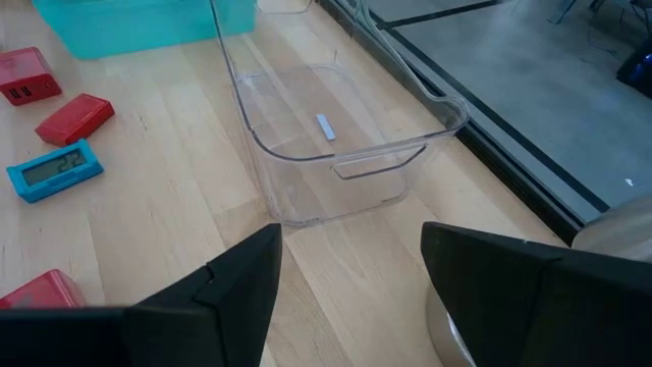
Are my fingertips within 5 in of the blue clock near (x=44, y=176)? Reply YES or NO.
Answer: NO
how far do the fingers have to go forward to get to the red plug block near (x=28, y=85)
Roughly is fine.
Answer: ~0.26 m
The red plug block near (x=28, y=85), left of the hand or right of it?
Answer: Left
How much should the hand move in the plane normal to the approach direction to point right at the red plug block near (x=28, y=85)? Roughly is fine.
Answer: 0.32 m left and 0.03 m up
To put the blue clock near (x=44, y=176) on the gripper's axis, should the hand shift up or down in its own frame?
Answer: Down
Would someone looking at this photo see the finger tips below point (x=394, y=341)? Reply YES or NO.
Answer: NO
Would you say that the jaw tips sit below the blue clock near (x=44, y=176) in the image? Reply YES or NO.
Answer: YES
